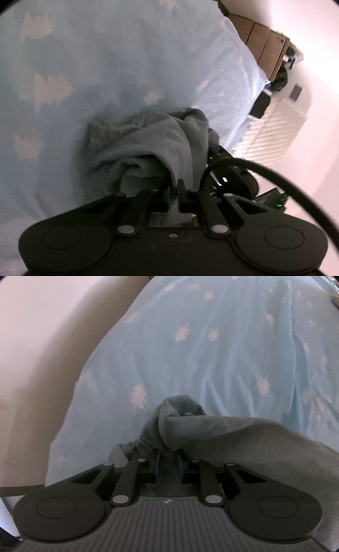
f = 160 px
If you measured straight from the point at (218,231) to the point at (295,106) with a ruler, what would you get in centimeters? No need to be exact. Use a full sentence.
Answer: Measured in 3D, the distance from the point at (218,231) to the point at (295,106) is 149 cm.
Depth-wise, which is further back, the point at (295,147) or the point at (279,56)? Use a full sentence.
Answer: From the camera's viewpoint, the farther of the point at (295,147) and the point at (279,56) is the point at (295,147).
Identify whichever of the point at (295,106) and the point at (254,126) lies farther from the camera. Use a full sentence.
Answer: Between the point at (295,106) and the point at (254,126), the more distant from the lens is the point at (254,126).
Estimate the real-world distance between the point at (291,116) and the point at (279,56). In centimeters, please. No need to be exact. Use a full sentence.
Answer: The actual distance between the point at (291,116) and the point at (279,56) is close to 57 cm.
